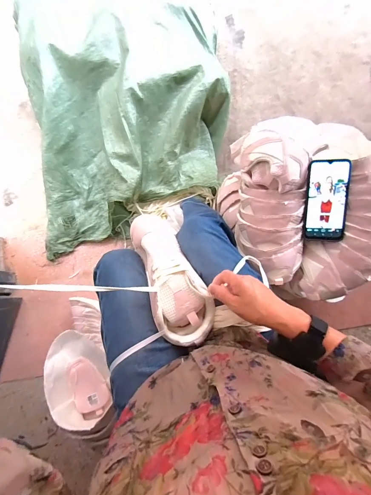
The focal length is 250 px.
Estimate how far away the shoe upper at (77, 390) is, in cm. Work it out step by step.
Edges: (73, 330), (84, 437)
Physical size parallel to the image plane ≈ 24.5 cm
Size in pixels = √((84 − 73)² + (437 − 330)²) = 108 px
Distance from the camera = focal length × physical size ÷ size in pixels = 250 × 24.5 ÷ 108 = 56.7 cm
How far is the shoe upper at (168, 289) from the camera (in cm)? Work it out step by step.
Edges: (152, 214), (195, 345)
Physical size parallel to the image plane ≈ 25.6 cm
Size in pixels = √((195 − 152)² + (345 − 214)²) = 138 px
Distance from the camera = focal length × physical size ÷ size in pixels = 250 × 25.6 ÷ 138 = 46.4 cm
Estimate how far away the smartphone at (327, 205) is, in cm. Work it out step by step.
Edges: (330, 159), (323, 240)
Physical size parallel to the image plane ≈ 16.9 cm
Size in pixels = √((330 − 323)² + (240 − 159)²) = 81 px
Distance from the camera = focal length × physical size ÷ size in pixels = 250 × 16.9 ÷ 81 = 52.2 cm
